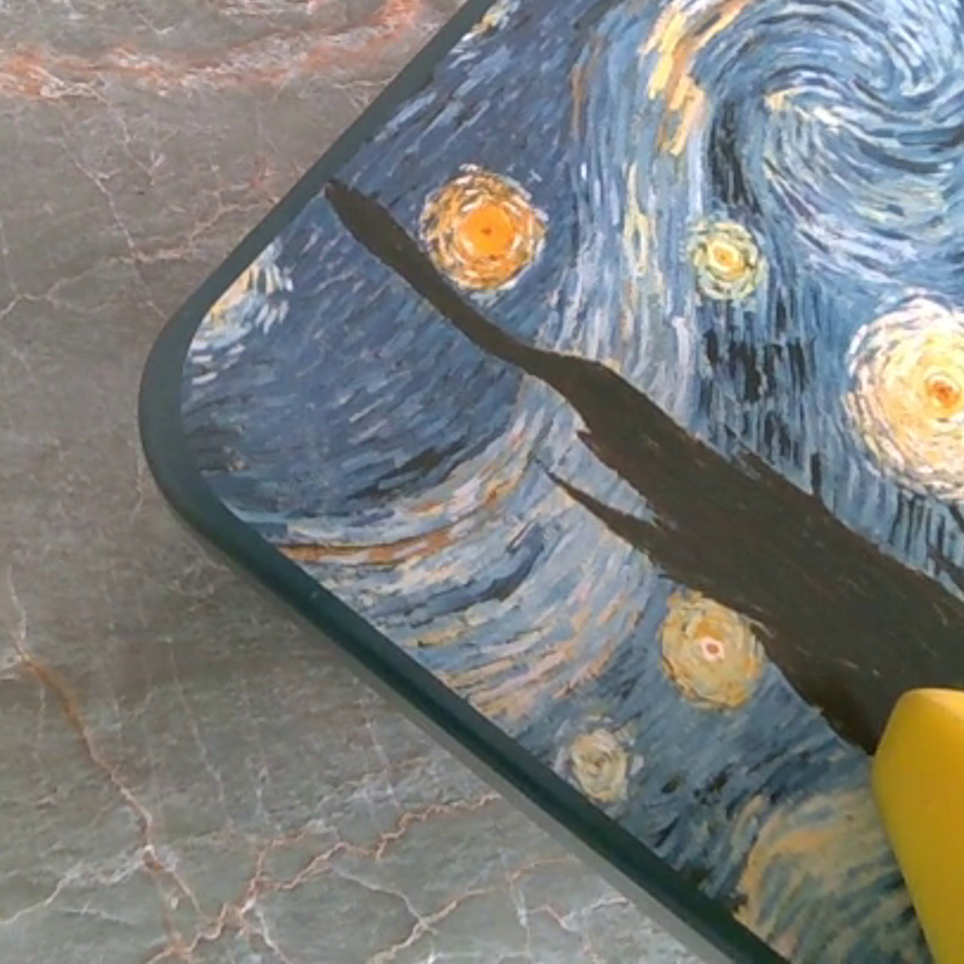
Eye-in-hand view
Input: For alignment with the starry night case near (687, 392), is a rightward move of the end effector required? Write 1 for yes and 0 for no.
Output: 1
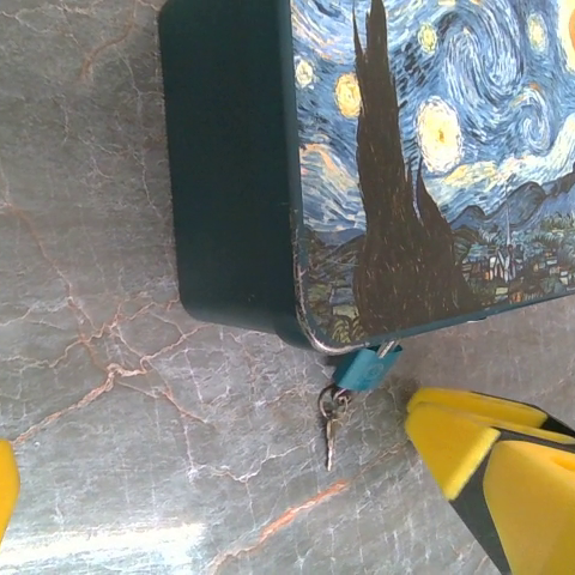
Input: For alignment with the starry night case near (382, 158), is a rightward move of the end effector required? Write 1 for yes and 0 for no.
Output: 1
